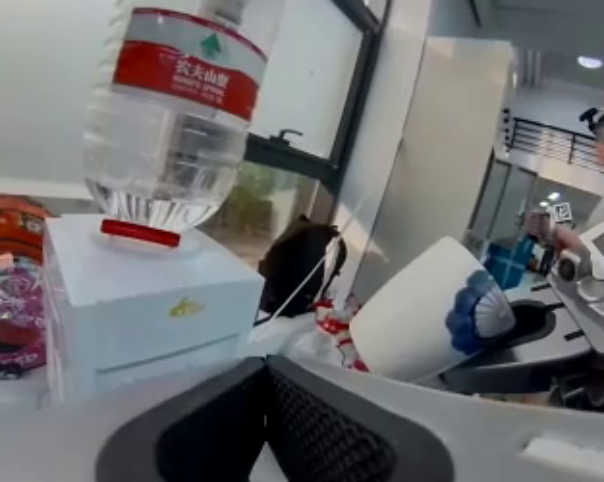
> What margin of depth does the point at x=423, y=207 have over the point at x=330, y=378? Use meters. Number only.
1.2
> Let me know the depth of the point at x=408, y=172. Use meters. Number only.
1.4
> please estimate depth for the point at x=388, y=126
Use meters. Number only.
1.4
